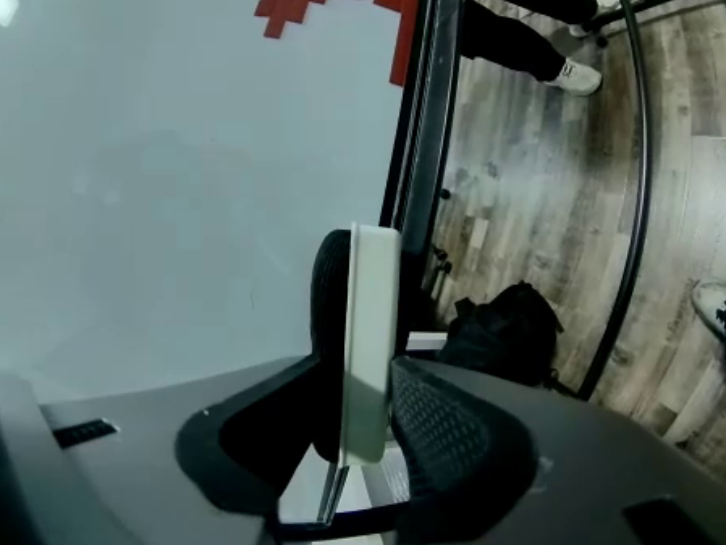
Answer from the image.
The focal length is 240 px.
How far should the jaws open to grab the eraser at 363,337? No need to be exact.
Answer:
roughly 2 centimeters
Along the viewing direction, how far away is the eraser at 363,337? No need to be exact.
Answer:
The camera is 10 centimeters from the eraser at 363,337.
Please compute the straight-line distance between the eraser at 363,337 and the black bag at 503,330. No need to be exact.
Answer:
67 centimeters
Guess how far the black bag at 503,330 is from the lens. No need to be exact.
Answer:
Roughly 59 centimeters.
